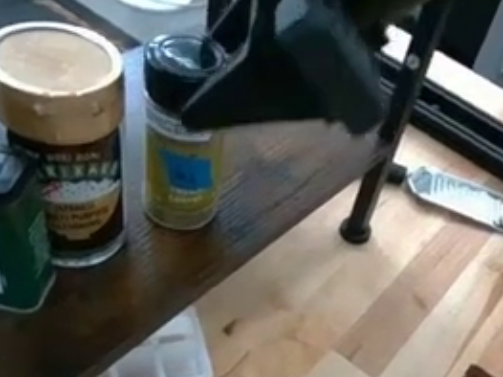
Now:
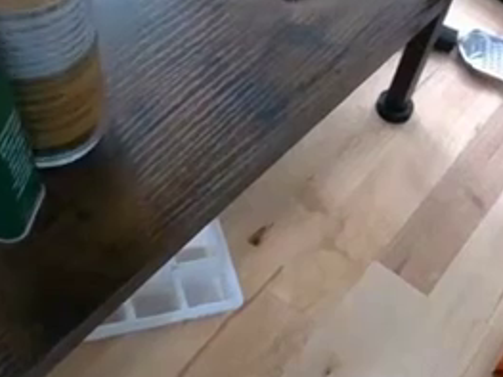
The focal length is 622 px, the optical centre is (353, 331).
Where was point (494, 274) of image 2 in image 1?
[434, 364]
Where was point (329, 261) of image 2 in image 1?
[291, 349]
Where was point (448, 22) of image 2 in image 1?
[397, 160]
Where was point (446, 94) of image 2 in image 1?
[397, 218]
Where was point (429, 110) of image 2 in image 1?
[382, 230]
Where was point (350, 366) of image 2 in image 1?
out of view
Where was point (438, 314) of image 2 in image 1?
out of view
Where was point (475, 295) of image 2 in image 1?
out of view
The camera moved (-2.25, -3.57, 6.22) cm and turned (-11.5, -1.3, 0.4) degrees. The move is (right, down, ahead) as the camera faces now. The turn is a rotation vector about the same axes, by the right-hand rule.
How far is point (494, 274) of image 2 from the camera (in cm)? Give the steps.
Same point in image 1: (434, 364)
Lens distortion: small
Corrected for the turn = (434, 364) rotated by (11.5, 1.3, -0.4) degrees = (449, 238)
Disparity in x = 449 - 494 = -45 px
Pixels from centre = 449 - 353 = 96 px
Depth = (focal length · move right - pixels from centre · move ahead) / disparity = (622 · (-2.25) - 96 · 6.22) / (-45) = (-1399.5 - 597.12) / (-45) = -1996.62 / (-45) = 44.4 cm
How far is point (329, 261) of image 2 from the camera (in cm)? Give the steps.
Same point in image 1: (291, 349)
Lens distortion: small
Corrected for the turn = (291, 349) rotated by (11.5, 1.3, -0.4) degrees = (304, 224)
Disparity in y = 224 - 261 = -37 px
Pixels from centre = 224 - 331 = -107 px
Depth = (focal length · move down - pixels from centre · move ahead) / disparity = (622 · (-3.57) - (-107) · 6.22) / (-37) = (-2220.54 - (-665.54)) / (-37) = -1555 / (-37) = 42.0 cm
